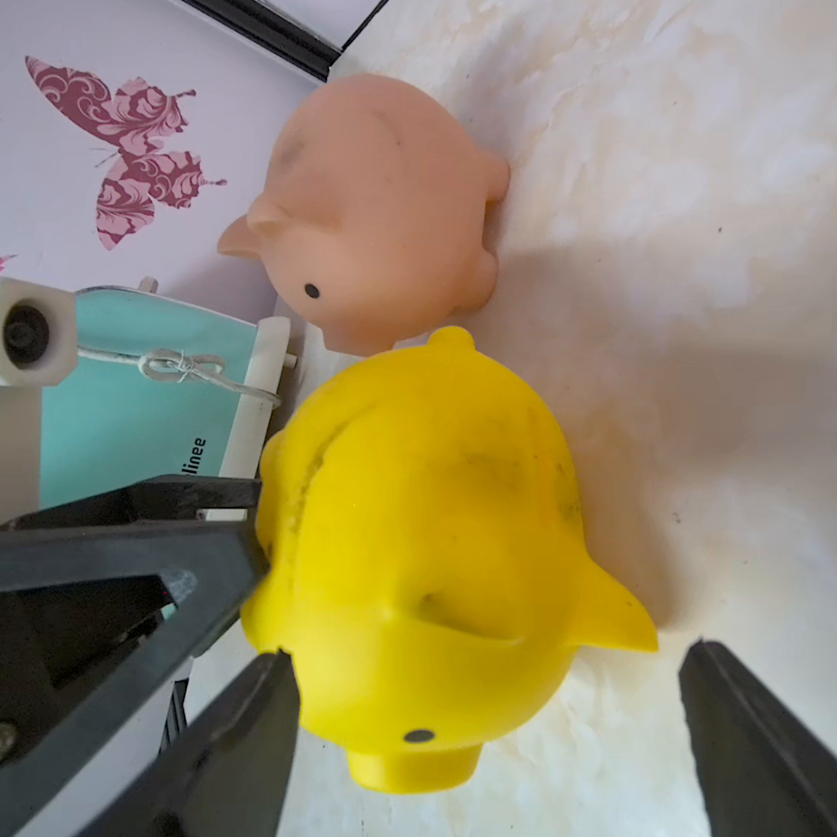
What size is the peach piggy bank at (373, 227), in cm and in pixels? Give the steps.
Actual size ~ 10.8 cm
Endpoints: (300, 315), (460, 125)
Size in pixels = sqrt((460 - 300)**2 + (315 - 125)**2) = 248 px
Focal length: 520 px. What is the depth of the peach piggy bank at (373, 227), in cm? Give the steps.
Depth = focal length * actual size / size in pixels = 520 * 10.8 / 248 = 22.6 cm
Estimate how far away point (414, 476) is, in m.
0.13
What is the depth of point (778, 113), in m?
0.16
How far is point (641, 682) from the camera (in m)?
0.16
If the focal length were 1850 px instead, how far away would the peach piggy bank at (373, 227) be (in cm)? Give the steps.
Depth = focal length * actual size / size in pixels = 1850 * 10.8 / 248 = 80.6 cm
